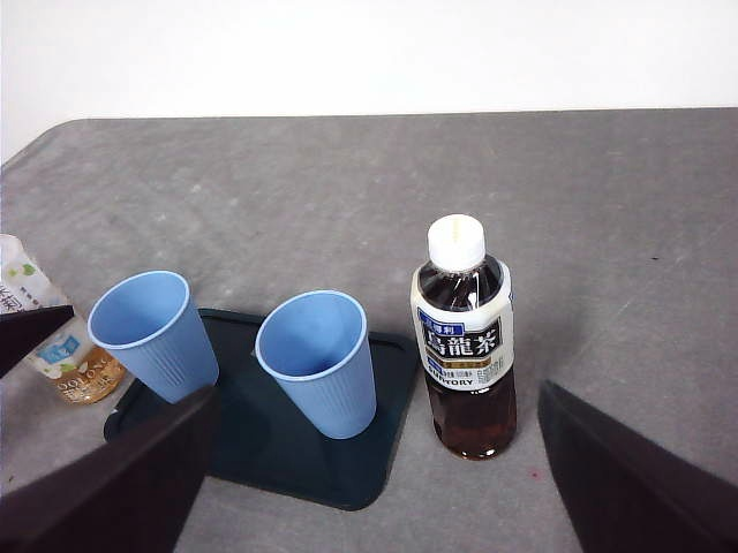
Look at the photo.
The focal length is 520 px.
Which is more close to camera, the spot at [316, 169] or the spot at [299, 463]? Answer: the spot at [299, 463]
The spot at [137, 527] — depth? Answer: 89mm
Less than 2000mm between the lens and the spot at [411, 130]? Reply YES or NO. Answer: YES
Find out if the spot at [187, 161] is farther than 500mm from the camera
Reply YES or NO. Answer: YES
